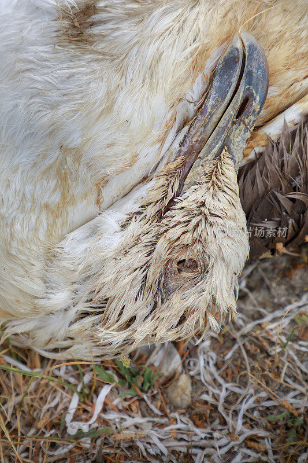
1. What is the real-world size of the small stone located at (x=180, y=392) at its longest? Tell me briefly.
Approximately 0.6 in.
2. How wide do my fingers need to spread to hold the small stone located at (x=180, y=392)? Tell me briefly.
Close to 0.4 in.
